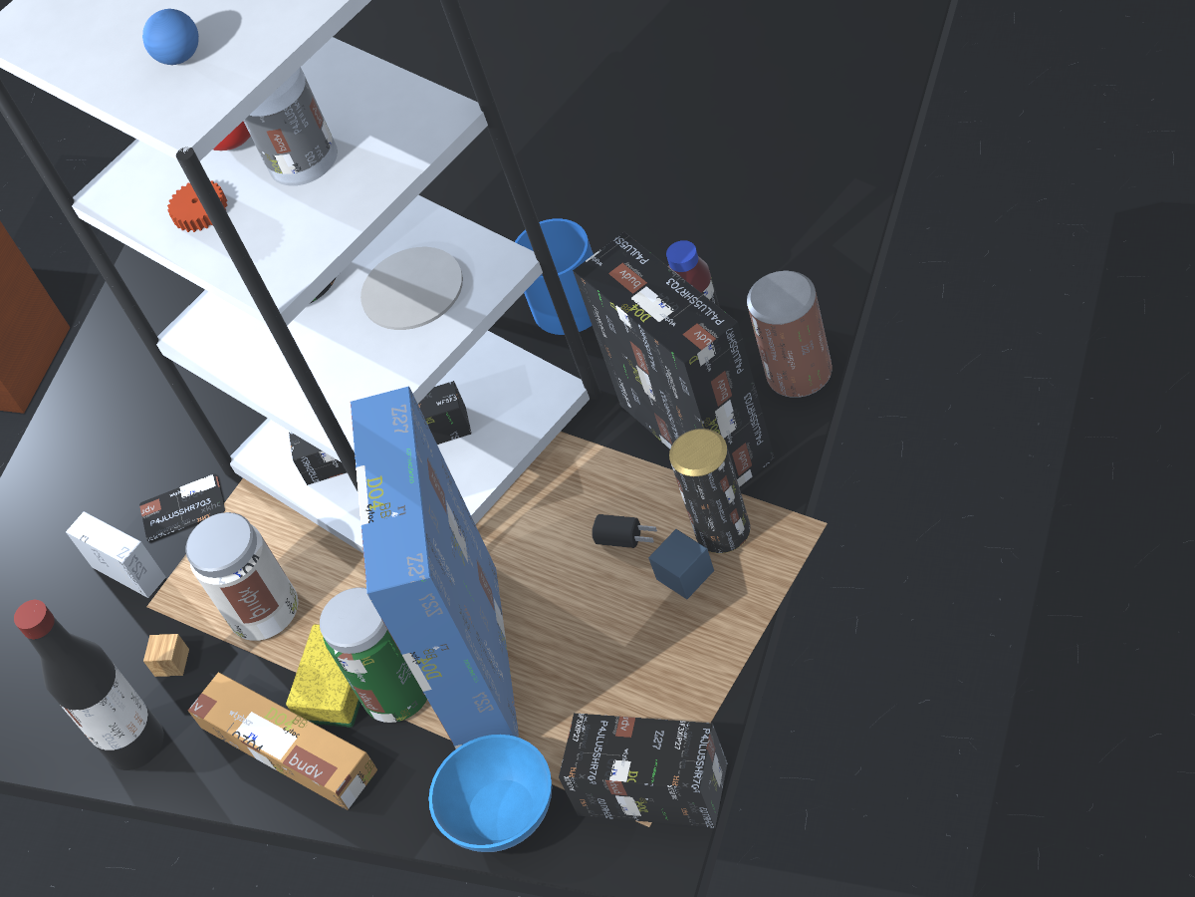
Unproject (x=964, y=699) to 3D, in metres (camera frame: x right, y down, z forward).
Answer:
(0.493, 0.337, 2.847)

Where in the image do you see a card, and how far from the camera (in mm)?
[181, 507], 2185 mm

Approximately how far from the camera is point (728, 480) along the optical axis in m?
1.923

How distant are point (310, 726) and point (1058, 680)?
1249mm

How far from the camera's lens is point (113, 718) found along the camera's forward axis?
1.941 m

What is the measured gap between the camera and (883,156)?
225.9 centimetres

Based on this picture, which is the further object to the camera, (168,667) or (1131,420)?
(1131,420)

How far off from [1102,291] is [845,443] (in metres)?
0.461

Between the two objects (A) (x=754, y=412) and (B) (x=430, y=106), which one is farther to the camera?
(A) (x=754, y=412)

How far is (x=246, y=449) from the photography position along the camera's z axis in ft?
7.193

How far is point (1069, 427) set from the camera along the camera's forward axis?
120.93 inches

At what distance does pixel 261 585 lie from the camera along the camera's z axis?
2001mm

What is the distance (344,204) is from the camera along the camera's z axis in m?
1.804

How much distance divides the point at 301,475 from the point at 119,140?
1.972 meters

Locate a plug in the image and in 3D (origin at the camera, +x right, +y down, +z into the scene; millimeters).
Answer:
[619, 531], at (21, 79, 2012)

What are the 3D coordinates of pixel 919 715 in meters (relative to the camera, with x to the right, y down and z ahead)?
(0.433, 0.358, 2.848)

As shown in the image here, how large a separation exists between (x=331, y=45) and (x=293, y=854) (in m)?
1.381

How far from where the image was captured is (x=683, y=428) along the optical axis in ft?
6.573

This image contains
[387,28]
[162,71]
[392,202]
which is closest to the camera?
[162,71]
